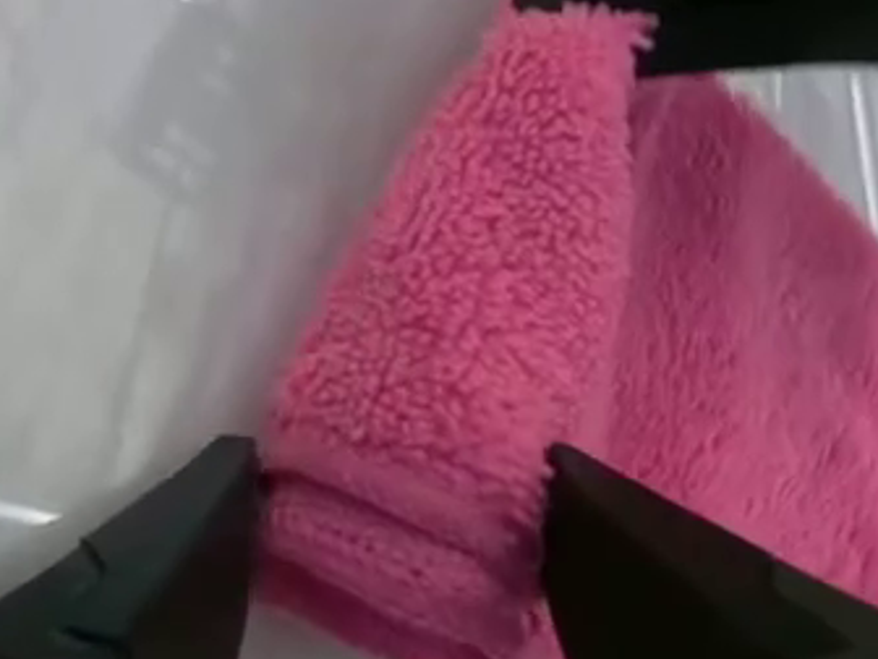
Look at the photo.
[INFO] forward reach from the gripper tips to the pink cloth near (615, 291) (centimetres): 2
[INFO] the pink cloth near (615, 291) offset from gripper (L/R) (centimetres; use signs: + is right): 3
